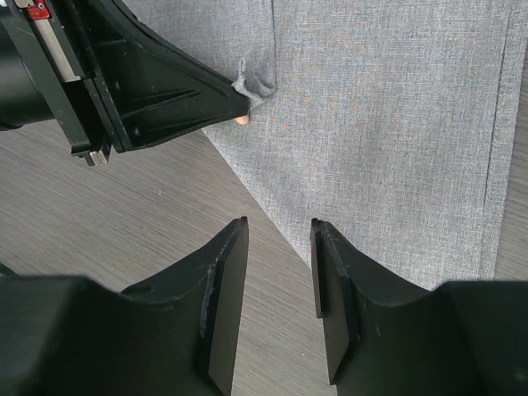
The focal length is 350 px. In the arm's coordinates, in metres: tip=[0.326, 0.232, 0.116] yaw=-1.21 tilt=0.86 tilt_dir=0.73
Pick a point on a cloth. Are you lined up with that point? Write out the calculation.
Cloth: pixel (381, 138)
Going straight down, the gripper lands at: (338, 202)
Offset right in the image ≈ 0.028 m
Offset up in the image ≈ 0.043 m
Image right, in the arm's axes = (cos(yaw), sin(yaw)) = (cos(-1.21), sin(-1.21)) = (0.353, -0.936)
Image up, in the arm's axes = (-sin(yaw), cos(yaw)) = (0.936, 0.353)
Move = offset right × image right + offset up × image up = 0.028 × (0.353, -0.936) + 0.043 × (0.936, 0.353) = (0.050, -0.011) m
Goal = tip + move = (0.326, 0.232) + (0.050, -0.011) = (0.376, 0.221) m
Distance to move = √(0.050² + (-0.011)²) = 0.051 m
Lined up (within 0.02 m)? 0.051 ≥ 0.02, so no
